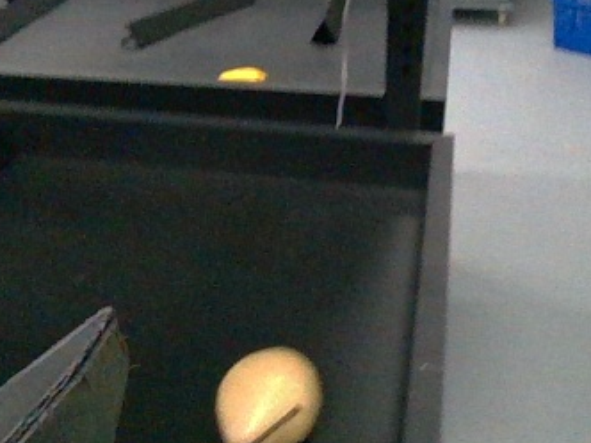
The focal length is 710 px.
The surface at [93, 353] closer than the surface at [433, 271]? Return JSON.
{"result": true}

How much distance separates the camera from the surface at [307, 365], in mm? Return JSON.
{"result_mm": 588}

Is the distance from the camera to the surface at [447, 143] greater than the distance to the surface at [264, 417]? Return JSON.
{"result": true}

